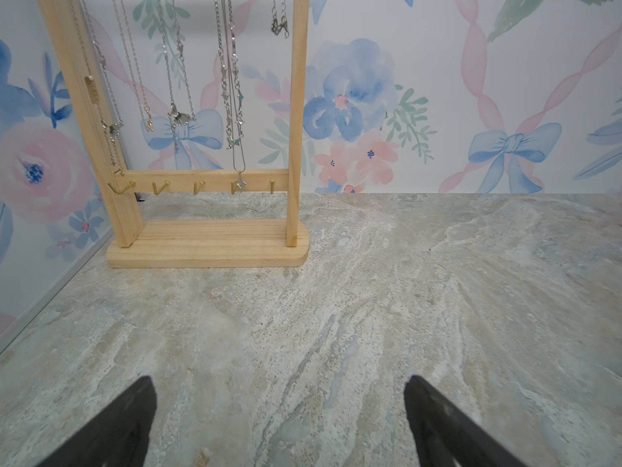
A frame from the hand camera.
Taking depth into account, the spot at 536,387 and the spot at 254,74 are 464 mm apart.
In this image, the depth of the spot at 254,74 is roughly 399 mm.
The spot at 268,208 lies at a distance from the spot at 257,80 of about 186 mm.
